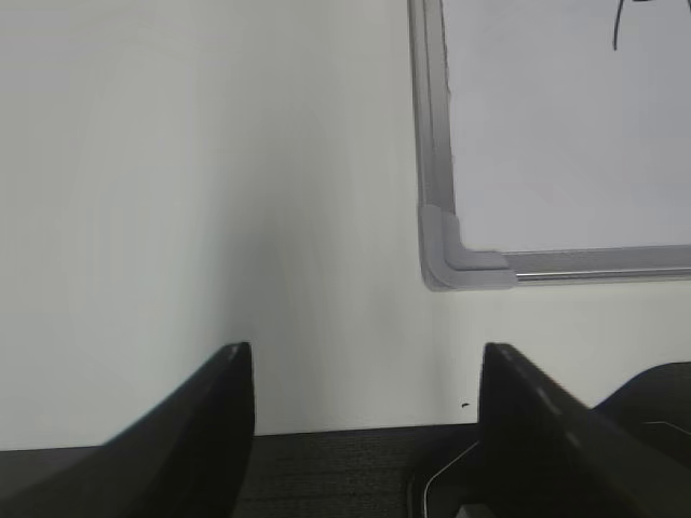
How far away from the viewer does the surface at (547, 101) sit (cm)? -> Somewhere near 31.3cm.
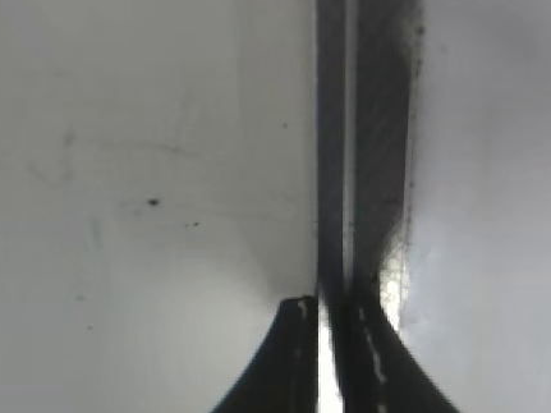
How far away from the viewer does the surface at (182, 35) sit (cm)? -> Somewhere near 9.7cm.
